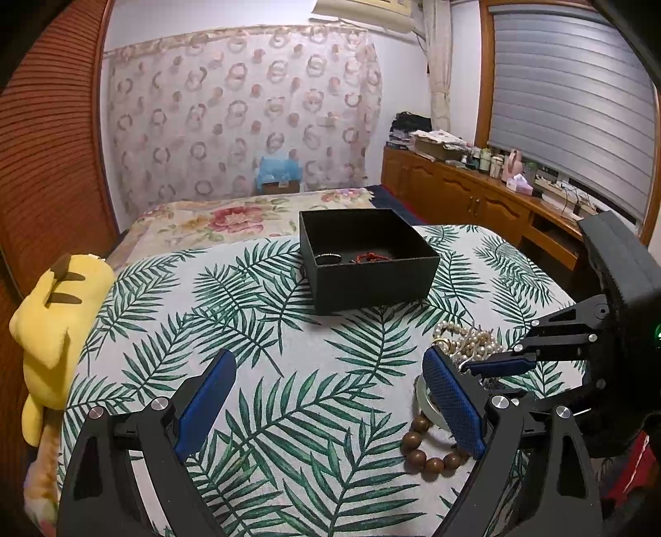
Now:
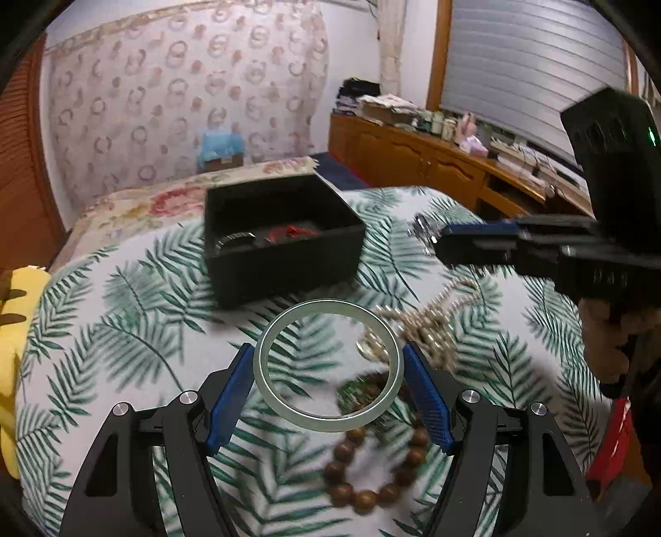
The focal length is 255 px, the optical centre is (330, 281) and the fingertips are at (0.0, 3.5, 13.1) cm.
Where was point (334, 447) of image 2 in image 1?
[412, 424]
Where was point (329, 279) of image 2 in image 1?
[407, 297]
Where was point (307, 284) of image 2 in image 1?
[389, 299]
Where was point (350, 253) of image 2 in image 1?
[426, 278]
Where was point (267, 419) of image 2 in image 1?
[357, 400]
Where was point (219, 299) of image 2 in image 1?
[316, 305]
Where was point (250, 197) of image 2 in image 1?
[335, 222]
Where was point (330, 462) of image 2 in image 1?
[408, 433]
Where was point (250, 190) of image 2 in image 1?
[335, 216]
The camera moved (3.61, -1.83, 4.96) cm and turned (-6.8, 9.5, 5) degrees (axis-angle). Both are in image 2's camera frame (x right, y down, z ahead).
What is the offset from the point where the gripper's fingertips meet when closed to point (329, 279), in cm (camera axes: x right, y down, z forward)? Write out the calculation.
Match in image 1: (407, 297)
Lens distortion: too large to triangulate
Depth by eye ≈ 22.1 cm
Right of the camera = (x - centre x) · depth / focal length = (329 - 330) · 22.1 / 255 = -0.1 cm
Down from the camera = (y - centre y) · depth / focal length = (279 - 281) · 22.1 / 255 = -0.2 cm
From the fingertips = (right, down, depth) - fingertips = (-0.1, -0.2, 22.1) - (0.0, 3.5, 13.1) = (-0.1, -3.7, 9.0) cm
Between the fingers? no
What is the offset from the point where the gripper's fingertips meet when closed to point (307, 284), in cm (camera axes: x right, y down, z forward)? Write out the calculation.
Match in image 1: (389, 299)
Lens distortion: small
Corrected for the turn = (389, 299) rotated by (6.8, -9.5, -5) degrees = (346, 265)
Disparity in x = 346 - 307 = 39 px
Pixels from centre = 346 - 330 = 16 px
Depth = (focal length · move right - pixels from centre · move ahead) / disparity = (255 · 3.61 - 16 · 4.96) / 39 = (920.55 - 79.36) / 39 = 841.19 / 39 = 21.6 cm
Right of the camera = (x - centre x) · depth / focal length = (307 - 330) · 21.6 / 255 = -1.9 cm
Down from the camera = (y - centre y) · depth / focal length = (284 - 281) · 21.6 / 255 = 0.3 cm
From the fingertips = (right, down, depth) - fingertips = (-1.9, 0.3, 21.6) - (0.0, 3.5, 13.1) = (-1.9, -3.2, 8.5) cm
Between the fingers? no
